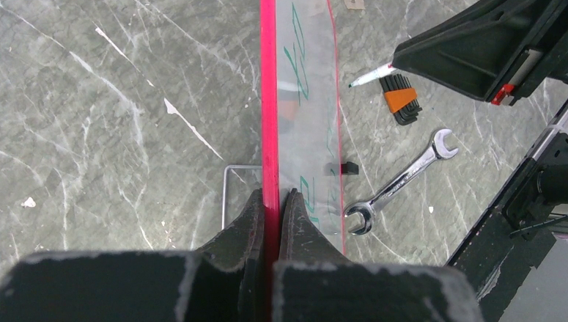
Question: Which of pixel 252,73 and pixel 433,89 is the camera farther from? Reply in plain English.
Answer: That would be pixel 433,89.

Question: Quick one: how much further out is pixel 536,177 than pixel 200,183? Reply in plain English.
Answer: About 0.117 metres.

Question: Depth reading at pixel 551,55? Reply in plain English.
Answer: 0.208 metres, roughly.

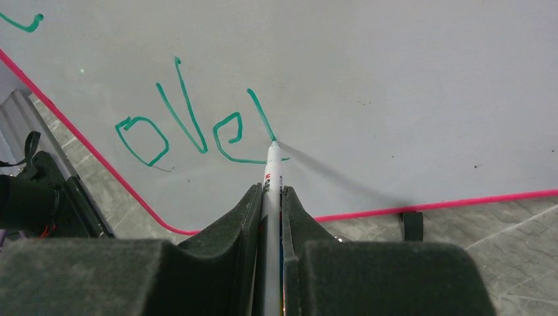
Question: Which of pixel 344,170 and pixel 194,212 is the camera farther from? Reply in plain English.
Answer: That would be pixel 194,212.

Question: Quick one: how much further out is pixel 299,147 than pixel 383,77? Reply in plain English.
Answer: About 0.037 metres.

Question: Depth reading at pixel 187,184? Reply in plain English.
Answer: 0.226 metres, roughly.

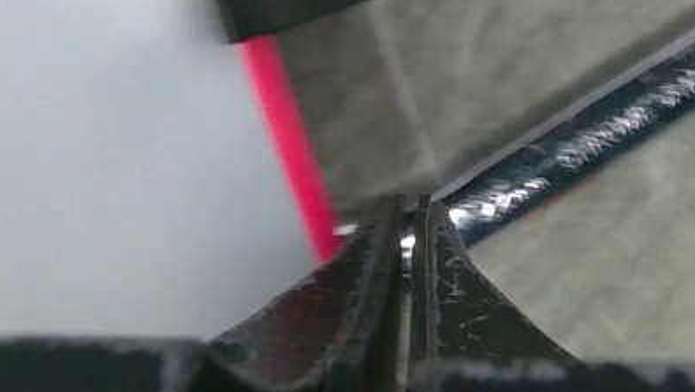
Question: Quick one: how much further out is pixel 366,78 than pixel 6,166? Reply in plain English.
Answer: About 0.024 metres.

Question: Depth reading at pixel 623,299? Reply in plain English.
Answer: 0.189 metres, roughly.

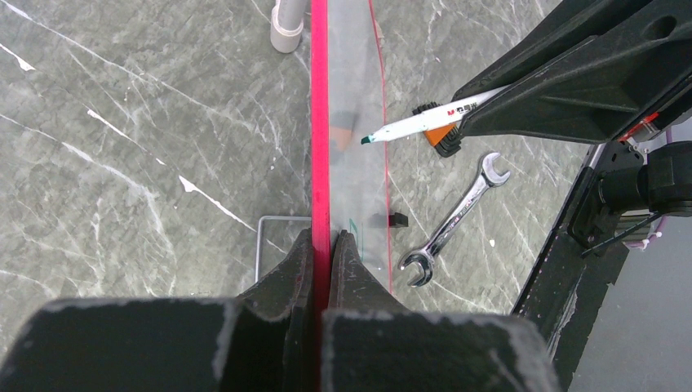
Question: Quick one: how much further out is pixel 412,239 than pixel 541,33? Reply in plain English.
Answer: About 0.280 metres.

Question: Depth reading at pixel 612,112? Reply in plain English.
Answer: 0.176 metres, roughly.

